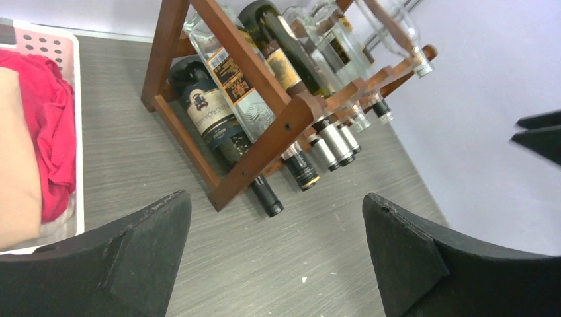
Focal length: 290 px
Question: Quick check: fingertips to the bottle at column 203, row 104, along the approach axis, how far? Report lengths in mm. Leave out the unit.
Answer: 270

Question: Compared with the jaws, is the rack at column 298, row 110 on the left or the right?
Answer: right

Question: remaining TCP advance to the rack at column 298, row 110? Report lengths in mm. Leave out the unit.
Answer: 125

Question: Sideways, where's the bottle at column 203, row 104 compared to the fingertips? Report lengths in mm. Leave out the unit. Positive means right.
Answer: -117

